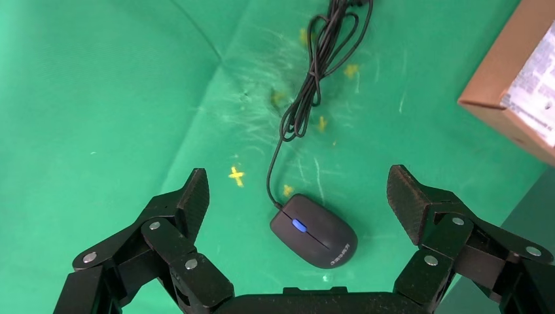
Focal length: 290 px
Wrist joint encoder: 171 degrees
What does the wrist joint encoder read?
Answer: The wrist joint encoder reads 171 degrees.
i need the depth for pixel (x=0, y=231)
Answer: 0.252 m
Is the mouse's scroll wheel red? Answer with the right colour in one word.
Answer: Blue
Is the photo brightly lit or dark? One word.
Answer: Bright
closer one? pixel (x=478, y=210) / pixel (x=125, y=210)
Answer: pixel (x=125, y=210)
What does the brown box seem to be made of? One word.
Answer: Cardboard
Tell me how much more distant pixel (x=386, y=39) is than pixel (x=94, y=32).
Answer: 0.055 m
